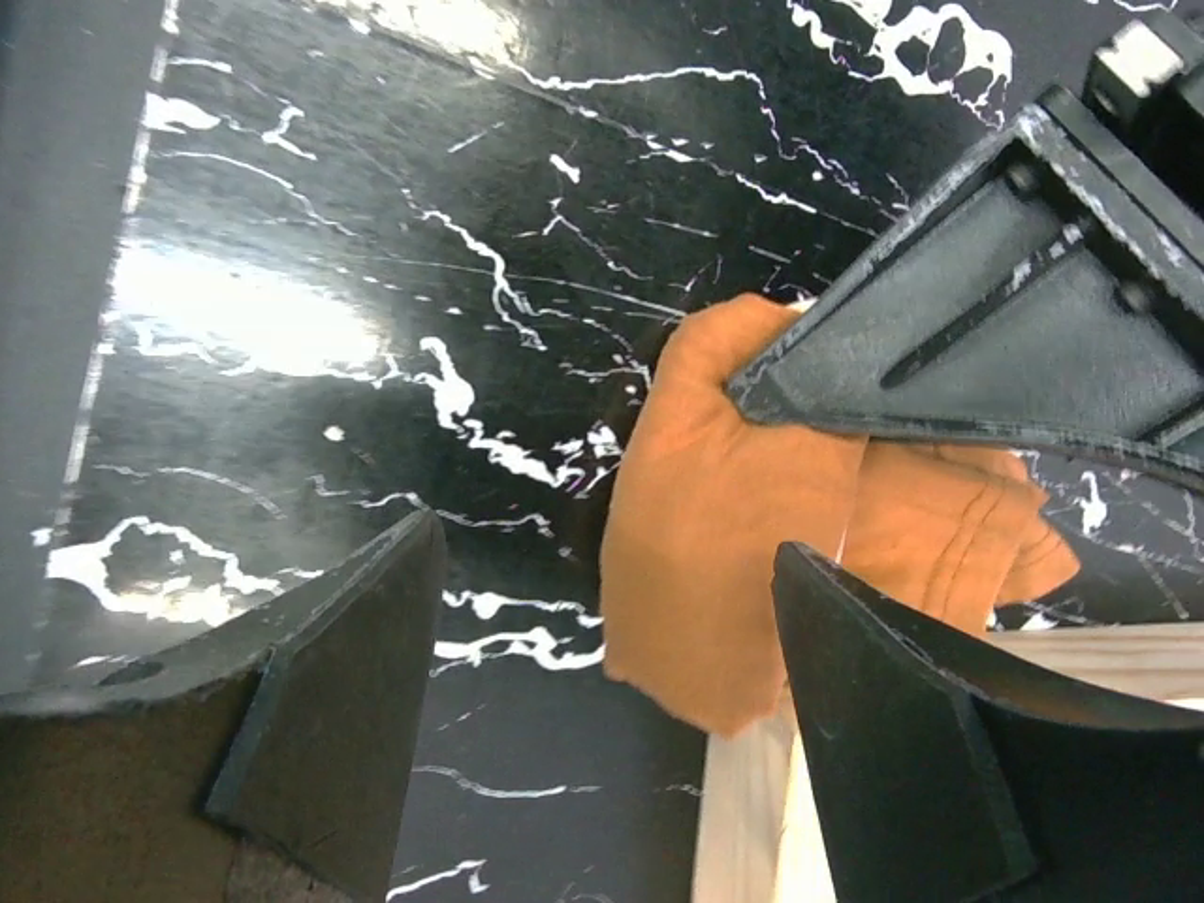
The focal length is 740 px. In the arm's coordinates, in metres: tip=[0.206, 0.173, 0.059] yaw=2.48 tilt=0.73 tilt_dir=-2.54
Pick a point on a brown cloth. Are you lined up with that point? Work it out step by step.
Brown cloth: pixel (734, 548)
Going straight down, the gripper lands at: (554, 500)
Gap right in the picture: about 0.032 m
Gap up in the picture: about -0.003 m
Picture right, in the arm's axes = (cos(yaw), sin(yaw)) = (cos(2.48), sin(2.48)) = (-0.789, 0.614)
Picture up, in the arm's axes = (-sin(yaw), cos(yaw)) = (-0.614, -0.789)
Move = gap right * picture right + gap up * picture up = 0.032 * (-0.789, 0.614) + (-0.003) * (-0.614, -0.789) = (-0.023, 0.022) m
New position = tip + move = (0.206, 0.173) + (-0.023, 0.022) = (0.183, 0.195) m
Distance to move = sqrt((-0.023)^2 + 0.022^2) = 0.032 m
Lined up (within 0.02 m)? 0.032 >= 0.02, so no
